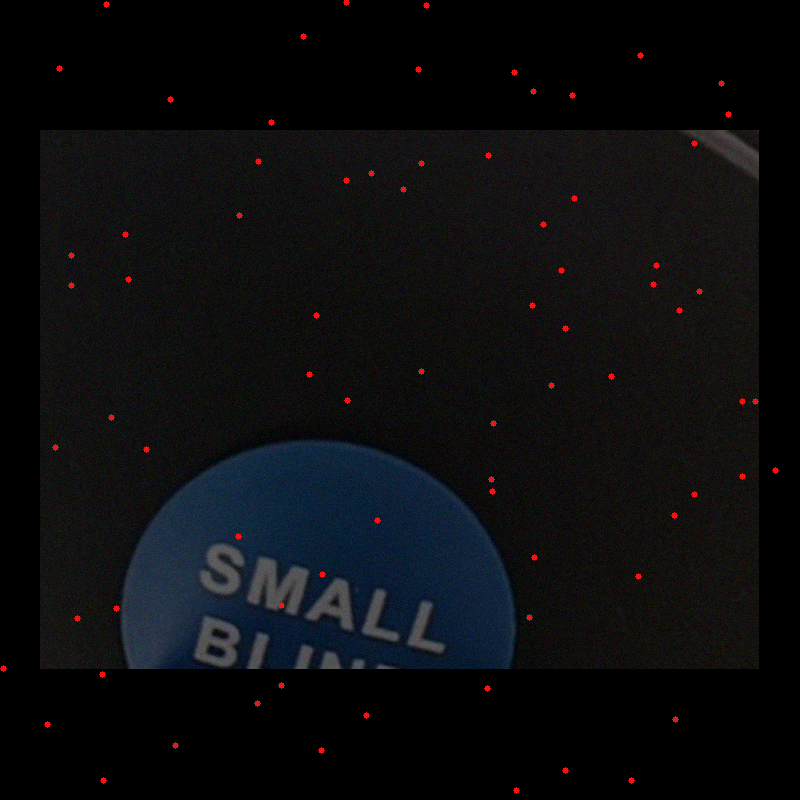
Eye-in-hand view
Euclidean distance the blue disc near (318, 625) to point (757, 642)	6.1 cm.
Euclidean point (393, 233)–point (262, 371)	2.3 cm.
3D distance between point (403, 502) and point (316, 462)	1.1 cm.
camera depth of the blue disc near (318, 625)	9.4 cm.
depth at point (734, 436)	10.1 cm.
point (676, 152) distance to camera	9.9 cm.
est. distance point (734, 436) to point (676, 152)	3.8 cm.
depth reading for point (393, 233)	9.6 cm.
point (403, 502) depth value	9.4 cm.
